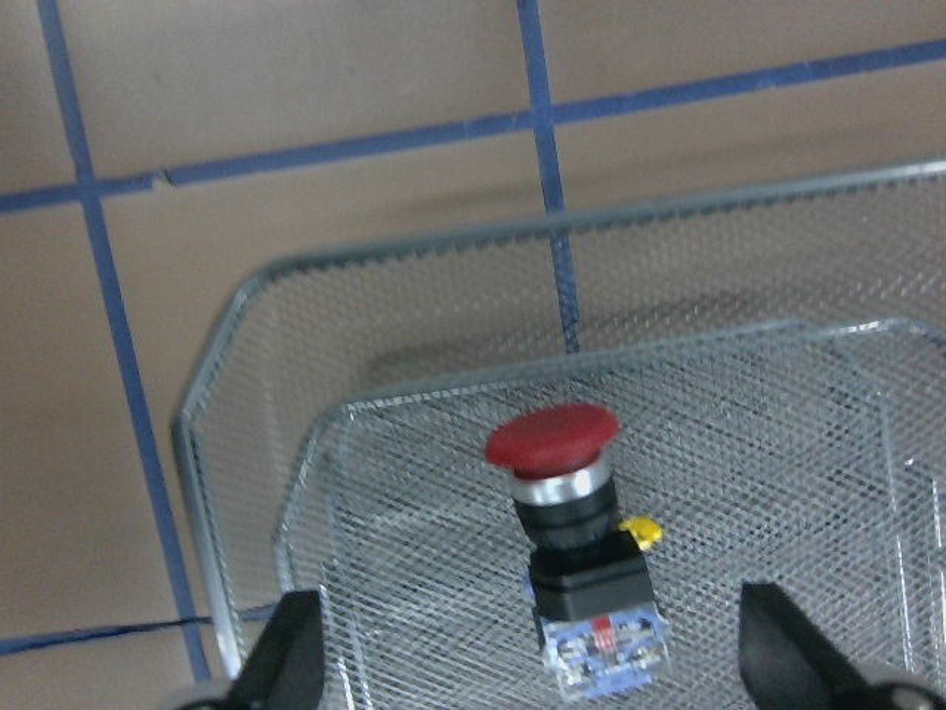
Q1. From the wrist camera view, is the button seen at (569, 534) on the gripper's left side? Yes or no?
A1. no

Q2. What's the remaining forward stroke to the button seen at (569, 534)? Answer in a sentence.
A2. Along the gripper's pointing direction, the button seen at (569, 534) lies ahead of the fingertips by 12.1 cm.

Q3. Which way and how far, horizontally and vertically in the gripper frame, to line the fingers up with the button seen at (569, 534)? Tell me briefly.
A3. Move 2.6 cm right and 3.0 cm down.

